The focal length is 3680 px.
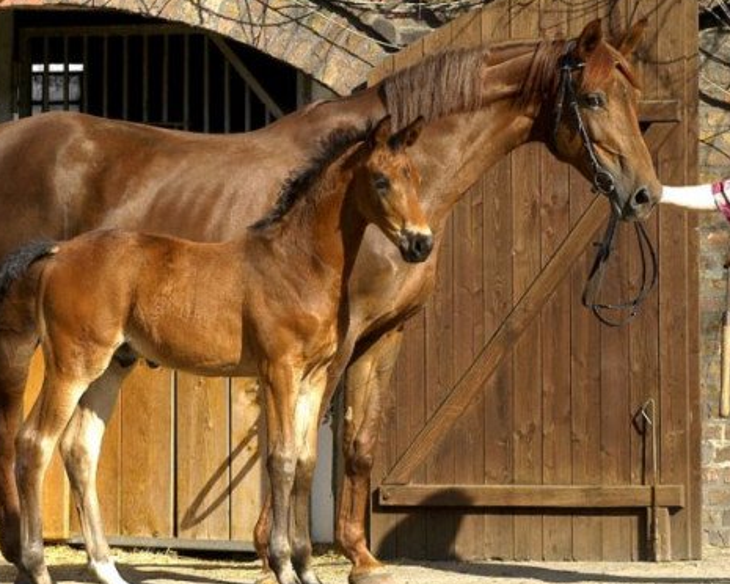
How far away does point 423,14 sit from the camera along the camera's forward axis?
720 inches

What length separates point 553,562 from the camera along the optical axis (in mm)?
17209

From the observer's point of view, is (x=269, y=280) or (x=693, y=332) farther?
(x=693, y=332)

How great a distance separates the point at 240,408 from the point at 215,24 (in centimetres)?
193

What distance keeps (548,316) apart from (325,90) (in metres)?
2.07

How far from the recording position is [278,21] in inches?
714

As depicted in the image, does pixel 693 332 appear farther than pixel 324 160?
Yes

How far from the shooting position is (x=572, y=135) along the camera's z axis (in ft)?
48.4

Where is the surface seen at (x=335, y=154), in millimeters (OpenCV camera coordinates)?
(-112, -517, 13868)

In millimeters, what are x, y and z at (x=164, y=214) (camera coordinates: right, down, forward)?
(-848, -328, 15543)

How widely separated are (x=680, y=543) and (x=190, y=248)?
4.02 metres

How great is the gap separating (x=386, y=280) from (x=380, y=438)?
3.32m

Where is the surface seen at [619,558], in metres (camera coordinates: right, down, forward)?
(1.18, 1.24, 17.14)

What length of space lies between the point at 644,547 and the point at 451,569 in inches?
36.4

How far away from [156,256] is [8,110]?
7.09 meters

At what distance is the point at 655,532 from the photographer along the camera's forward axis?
1697 centimetres

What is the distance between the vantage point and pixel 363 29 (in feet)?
59.7

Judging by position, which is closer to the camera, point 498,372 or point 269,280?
point 269,280

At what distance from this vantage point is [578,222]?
1729cm

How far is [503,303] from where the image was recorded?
1748 cm

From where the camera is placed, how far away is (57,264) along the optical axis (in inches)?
540
